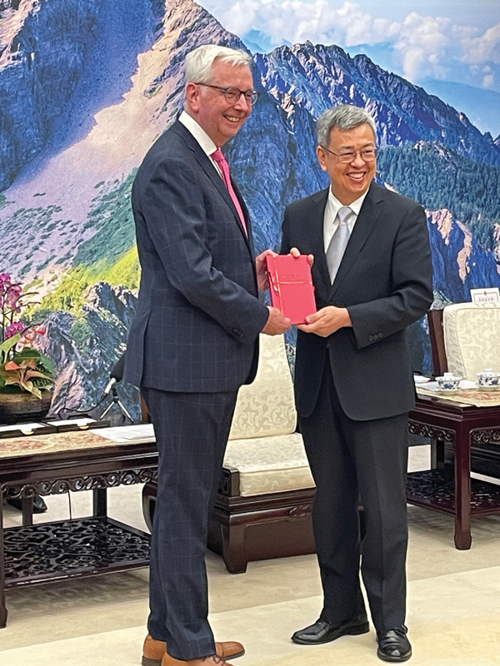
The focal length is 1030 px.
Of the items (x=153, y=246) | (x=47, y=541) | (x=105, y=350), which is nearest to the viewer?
(x=153, y=246)

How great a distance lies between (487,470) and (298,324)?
2492 millimetres

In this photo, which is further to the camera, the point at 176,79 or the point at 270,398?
the point at 176,79

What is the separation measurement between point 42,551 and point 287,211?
167cm

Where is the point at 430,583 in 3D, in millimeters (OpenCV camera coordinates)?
(679, 946, 3893)

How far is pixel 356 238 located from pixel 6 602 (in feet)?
6.35

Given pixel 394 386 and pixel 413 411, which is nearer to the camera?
pixel 394 386

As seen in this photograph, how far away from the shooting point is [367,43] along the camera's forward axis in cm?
714

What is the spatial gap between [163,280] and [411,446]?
15.6 ft

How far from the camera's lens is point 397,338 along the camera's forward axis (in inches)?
122

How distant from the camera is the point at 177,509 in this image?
2783 millimetres

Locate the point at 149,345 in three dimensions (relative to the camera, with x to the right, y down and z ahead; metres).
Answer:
(-0.27, 0.03, 2.76)

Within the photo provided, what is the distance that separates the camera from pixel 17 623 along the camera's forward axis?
3582 mm

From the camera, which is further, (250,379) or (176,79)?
(176,79)

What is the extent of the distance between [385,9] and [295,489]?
4.18m

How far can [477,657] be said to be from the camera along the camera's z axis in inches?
123

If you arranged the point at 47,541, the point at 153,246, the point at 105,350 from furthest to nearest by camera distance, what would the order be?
the point at 105,350 > the point at 47,541 > the point at 153,246

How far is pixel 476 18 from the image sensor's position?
754 cm

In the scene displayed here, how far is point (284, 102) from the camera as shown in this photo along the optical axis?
6.96m

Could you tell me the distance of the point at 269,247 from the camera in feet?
22.5

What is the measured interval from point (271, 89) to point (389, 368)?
4236 mm

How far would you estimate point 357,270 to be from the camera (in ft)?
10.0

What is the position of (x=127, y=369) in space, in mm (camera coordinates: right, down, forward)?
(-336, 99, 2826)
